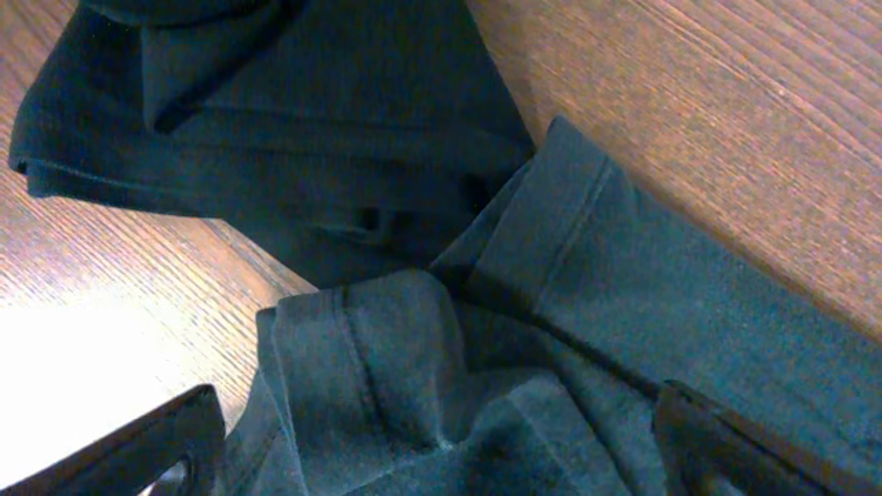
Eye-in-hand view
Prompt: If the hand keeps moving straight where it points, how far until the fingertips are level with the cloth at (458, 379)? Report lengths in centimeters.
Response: Roughly 2.4 centimeters.

